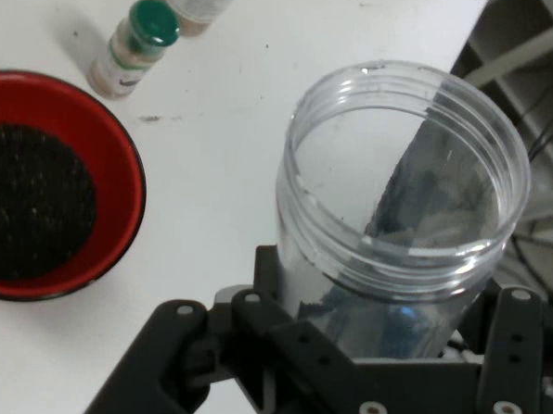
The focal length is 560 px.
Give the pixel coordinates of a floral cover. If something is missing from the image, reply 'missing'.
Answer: missing
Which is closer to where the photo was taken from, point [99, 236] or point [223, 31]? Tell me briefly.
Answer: It looks like point [99, 236] is nearer.
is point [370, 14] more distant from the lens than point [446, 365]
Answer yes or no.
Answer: Yes
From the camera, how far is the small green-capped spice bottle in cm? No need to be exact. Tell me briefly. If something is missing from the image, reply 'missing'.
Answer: 40 cm or so.
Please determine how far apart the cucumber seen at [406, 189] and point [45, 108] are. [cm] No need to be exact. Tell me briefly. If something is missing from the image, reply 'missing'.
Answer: missing
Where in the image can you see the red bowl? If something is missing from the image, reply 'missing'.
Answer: [111, 161]
